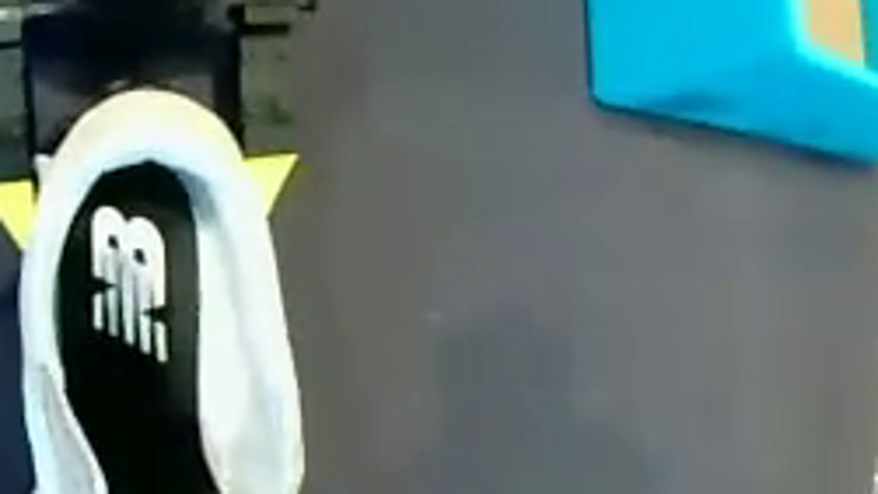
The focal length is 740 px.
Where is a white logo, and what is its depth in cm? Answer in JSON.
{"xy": [127, 243], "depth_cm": 26.5}
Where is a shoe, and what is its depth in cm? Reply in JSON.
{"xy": [155, 355], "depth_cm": 27.8}
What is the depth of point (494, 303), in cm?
36.5
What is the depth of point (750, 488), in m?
0.440
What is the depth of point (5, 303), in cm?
29.0
